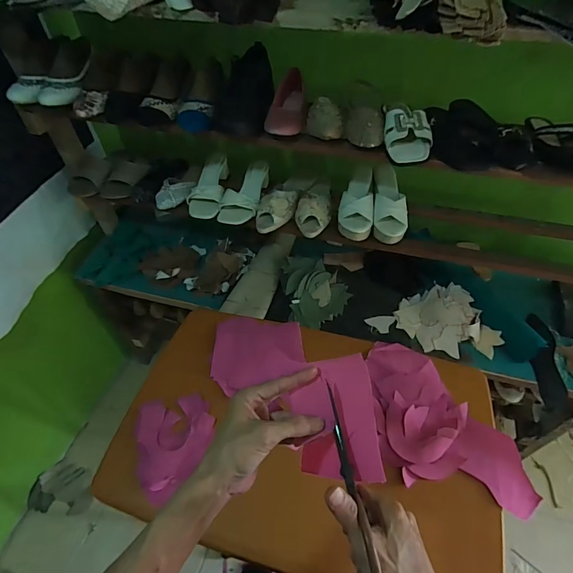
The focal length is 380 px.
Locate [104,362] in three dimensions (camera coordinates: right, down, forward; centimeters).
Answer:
(-71.9, 30.0, 149.7)

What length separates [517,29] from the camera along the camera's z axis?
0.572 metres

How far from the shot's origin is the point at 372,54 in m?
0.989

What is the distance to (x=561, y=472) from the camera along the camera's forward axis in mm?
1367

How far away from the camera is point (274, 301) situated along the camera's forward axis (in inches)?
42.59

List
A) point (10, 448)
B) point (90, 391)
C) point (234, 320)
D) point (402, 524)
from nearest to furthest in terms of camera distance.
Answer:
point (402, 524), point (234, 320), point (10, 448), point (90, 391)

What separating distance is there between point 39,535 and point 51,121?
1.326 metres

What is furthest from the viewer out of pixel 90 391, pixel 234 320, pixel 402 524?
pixel 90 391

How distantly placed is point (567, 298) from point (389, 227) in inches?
23.36

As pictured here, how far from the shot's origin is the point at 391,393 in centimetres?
81.4

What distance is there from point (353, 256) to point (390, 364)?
466 mm

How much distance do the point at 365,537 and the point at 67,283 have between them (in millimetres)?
1241

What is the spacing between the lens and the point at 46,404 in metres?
1.307

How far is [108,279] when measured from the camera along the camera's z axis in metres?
1.217

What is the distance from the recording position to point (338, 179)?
41.16 inches

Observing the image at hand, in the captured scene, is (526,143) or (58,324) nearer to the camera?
(526,143)

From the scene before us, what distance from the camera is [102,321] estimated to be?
1445 mm

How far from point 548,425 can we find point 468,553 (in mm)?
778

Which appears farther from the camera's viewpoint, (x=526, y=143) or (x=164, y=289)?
(x=164, y=289)

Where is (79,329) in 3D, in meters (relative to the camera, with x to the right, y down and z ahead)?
(-0.744, 0.155, 1.361)

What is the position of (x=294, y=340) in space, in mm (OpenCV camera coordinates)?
(20, 130, 918)

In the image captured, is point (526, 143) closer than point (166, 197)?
Yes

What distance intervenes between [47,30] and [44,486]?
1458 mm
